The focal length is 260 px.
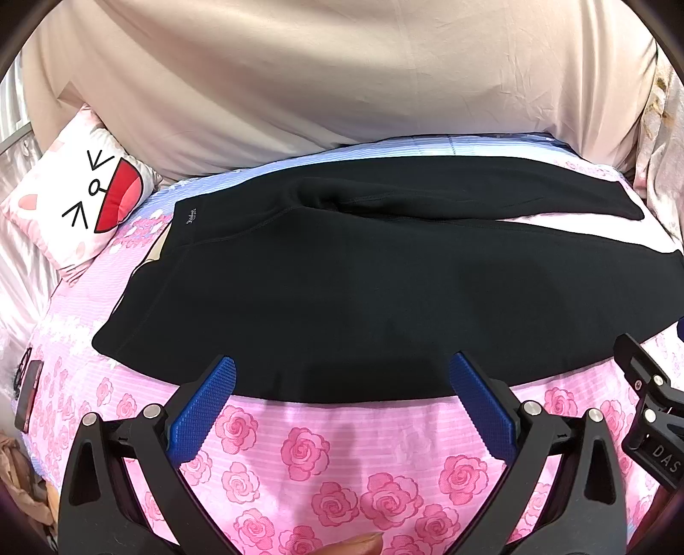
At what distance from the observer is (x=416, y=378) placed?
17.2 centimetres

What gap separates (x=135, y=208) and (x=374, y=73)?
2.117 feet

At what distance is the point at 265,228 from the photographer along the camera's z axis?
30.0cm

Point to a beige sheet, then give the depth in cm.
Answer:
(342, 77), 30.7 cm

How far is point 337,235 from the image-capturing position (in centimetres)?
26.3

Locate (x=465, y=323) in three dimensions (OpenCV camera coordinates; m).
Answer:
(0.100, 0.036, 0.192)

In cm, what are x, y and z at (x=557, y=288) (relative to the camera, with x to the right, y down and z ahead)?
(20.7, 1.0, 18.9)

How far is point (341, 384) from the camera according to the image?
0.179 m

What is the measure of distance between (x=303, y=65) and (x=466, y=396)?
424mm

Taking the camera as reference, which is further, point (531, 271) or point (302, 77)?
point (302, 77)

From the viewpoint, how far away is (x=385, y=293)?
0.728 feet

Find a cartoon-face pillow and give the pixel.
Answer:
(81, 200)

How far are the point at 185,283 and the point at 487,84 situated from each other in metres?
0.533

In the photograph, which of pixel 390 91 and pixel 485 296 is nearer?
pixel 485 296

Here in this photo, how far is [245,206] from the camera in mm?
357

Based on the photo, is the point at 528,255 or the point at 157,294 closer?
the point at 528,255

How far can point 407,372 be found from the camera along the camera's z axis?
17.6 centimetres

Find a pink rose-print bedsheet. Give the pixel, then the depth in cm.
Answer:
(334, 460), 14.3 cm

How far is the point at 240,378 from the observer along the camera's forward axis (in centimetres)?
19.1

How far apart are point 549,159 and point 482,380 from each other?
0.544 meters
